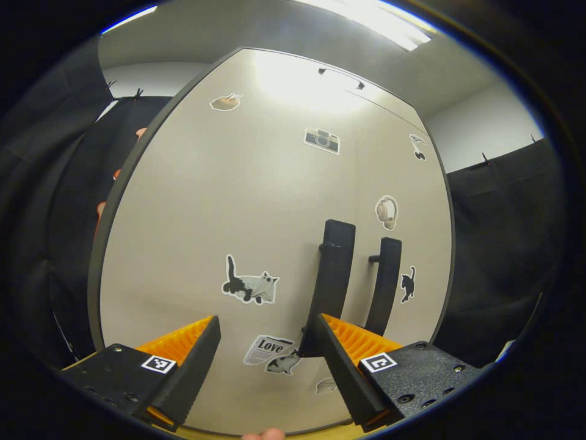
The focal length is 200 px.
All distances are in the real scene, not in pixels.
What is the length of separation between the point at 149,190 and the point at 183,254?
9.0 cm

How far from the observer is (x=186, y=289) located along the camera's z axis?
0.501 feet

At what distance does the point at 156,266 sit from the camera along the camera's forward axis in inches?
5.87

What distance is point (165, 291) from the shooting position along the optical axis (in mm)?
145

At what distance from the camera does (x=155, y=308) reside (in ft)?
0.44

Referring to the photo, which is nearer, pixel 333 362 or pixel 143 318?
pixel 333 362

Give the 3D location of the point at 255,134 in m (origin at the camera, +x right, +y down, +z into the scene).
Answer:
(-0.046, -0.126, 0.228)

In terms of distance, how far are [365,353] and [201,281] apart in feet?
0.50

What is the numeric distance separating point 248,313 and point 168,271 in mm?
90

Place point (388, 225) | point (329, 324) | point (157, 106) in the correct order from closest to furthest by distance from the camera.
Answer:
point (329, 324) → point (388, 225) → point (157, 106)

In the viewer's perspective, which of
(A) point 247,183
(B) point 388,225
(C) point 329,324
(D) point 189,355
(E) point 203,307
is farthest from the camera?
(B) point 388,225

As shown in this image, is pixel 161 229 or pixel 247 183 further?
pixel 247 183

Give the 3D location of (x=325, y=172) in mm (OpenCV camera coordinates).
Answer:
(42, -68, 239)

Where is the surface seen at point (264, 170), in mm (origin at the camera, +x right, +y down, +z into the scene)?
(-31, -64, 215)

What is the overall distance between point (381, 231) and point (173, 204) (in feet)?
0.82

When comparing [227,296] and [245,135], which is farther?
[245,135]

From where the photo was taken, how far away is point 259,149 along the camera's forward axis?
0.728 ft

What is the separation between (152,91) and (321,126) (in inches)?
40.44

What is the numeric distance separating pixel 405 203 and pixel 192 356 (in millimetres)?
321

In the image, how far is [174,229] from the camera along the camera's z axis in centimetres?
16.6

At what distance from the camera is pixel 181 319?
14.1 centimetres

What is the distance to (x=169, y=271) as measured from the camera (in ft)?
0.50

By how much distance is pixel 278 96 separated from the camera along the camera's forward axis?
10.53 inches
